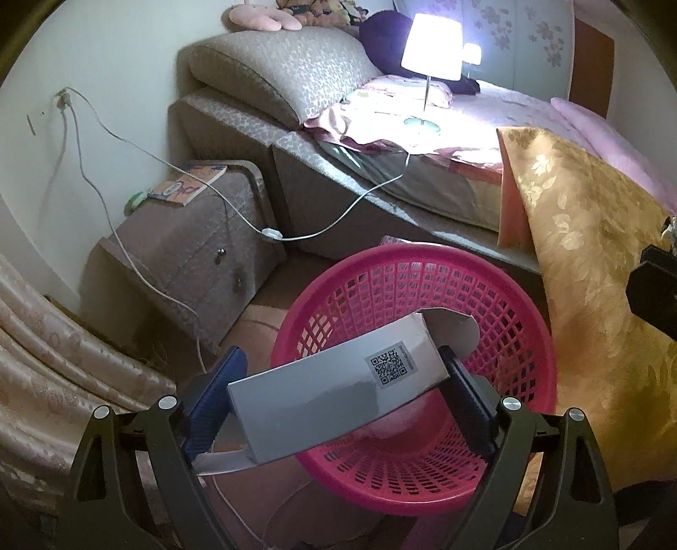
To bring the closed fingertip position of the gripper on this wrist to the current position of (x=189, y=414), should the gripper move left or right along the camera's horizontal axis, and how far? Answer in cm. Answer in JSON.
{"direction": "left", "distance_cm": 4.5}

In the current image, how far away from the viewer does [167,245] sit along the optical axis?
1.673 ft

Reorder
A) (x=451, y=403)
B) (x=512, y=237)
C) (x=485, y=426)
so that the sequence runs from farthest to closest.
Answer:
(x=512, y=237) > (x=451, y=403) > (x=485, y=426)

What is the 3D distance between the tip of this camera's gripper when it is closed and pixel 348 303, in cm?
10.5

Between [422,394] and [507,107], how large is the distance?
146.7cm

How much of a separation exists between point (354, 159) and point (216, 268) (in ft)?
1.572

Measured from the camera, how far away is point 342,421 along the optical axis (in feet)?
0.253

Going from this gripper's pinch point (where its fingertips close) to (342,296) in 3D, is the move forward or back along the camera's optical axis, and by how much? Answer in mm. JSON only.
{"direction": "forward", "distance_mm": 96}

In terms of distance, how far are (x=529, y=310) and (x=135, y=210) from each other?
965mm

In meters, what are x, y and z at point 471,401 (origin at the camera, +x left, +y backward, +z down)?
(-0.044, -0.072, 0.040)

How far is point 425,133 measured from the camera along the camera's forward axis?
2.051ft

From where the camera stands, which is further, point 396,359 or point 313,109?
point 313,109

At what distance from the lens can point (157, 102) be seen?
0.561 metres

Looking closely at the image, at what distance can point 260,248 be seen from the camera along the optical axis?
2.662 feet

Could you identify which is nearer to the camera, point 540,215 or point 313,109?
point 540,215

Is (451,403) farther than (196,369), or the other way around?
(196,369)

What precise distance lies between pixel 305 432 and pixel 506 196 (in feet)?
1.713

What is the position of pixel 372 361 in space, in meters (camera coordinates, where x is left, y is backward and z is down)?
(-0.012, -0.088, 0.028)

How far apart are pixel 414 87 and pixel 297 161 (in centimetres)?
65.1

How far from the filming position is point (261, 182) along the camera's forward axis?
0.697 meters

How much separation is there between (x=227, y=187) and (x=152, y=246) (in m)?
0.262

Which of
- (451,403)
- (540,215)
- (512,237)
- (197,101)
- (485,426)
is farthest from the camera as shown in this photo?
(197,101)

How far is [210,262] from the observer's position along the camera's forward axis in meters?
0.641

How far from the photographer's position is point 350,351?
0.295ft

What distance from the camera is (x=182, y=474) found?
40 mm

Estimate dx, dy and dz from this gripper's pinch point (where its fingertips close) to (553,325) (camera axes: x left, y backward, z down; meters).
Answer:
(-0.151, -0.005, -0.004)

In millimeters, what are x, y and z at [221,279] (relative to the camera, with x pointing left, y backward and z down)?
(335, -699, -5)
